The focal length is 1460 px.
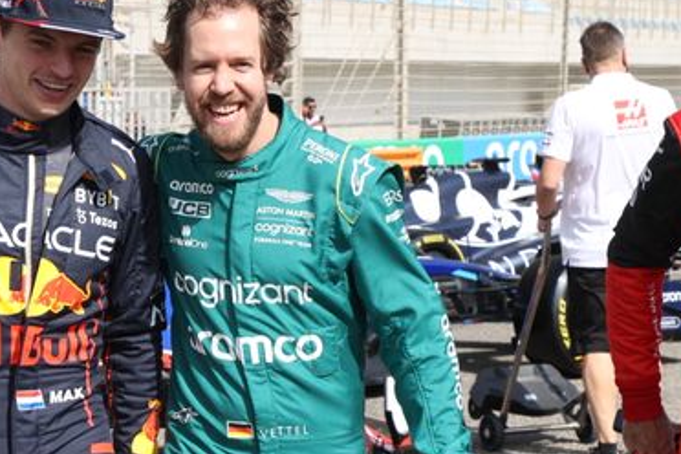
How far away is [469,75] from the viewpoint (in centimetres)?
1804

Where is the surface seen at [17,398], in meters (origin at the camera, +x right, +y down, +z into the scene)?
(-0.60, 0.32, 2.68)

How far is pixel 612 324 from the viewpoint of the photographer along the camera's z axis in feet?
10.6

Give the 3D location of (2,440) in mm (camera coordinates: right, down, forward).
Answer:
(-622, 393, 2654)

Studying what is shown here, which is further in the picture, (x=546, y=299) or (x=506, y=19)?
(x=506, y=19)

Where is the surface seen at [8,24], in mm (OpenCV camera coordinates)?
(-629, -384, 2747)

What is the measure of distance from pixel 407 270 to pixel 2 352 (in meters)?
0.79

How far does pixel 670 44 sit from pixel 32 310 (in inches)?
983

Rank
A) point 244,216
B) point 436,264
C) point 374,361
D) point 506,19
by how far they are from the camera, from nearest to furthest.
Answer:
point 244,216, point 374,361, point 436,264, point 506,19

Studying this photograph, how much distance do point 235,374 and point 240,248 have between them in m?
0.24

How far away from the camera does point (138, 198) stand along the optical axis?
2865mm

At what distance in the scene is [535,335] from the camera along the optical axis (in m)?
7.44

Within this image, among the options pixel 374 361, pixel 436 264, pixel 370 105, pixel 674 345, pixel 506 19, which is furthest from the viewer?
pixel 506 19

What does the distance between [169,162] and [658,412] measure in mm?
1211

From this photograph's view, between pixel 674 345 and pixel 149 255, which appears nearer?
pixel 149 255

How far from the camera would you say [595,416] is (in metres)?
6.47

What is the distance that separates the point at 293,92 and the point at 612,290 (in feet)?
30.6

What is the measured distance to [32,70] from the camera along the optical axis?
8.93 ft

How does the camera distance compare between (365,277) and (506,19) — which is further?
(506,19)

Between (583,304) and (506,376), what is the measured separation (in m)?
1.07

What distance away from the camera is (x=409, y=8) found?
15092mm

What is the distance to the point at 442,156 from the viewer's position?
15.4 m

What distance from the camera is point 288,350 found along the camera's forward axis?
110 inches
